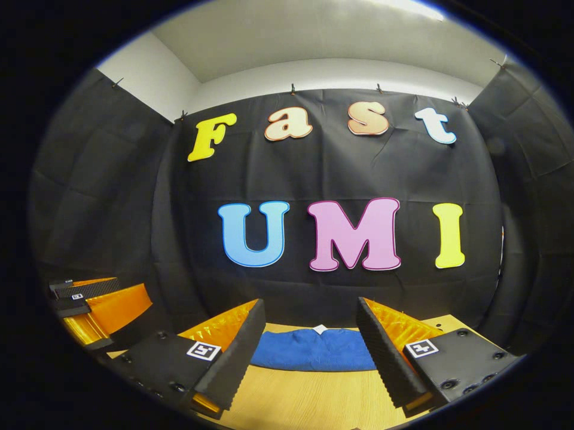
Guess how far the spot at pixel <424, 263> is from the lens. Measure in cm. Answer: 61.1 cm
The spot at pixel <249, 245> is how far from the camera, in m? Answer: 0.802 m
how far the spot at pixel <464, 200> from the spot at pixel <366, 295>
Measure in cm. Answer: 68.0 cm
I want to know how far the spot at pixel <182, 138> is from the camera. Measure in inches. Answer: 37.5 in
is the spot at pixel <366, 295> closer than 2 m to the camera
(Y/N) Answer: Y
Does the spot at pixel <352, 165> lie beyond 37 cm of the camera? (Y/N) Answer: Y
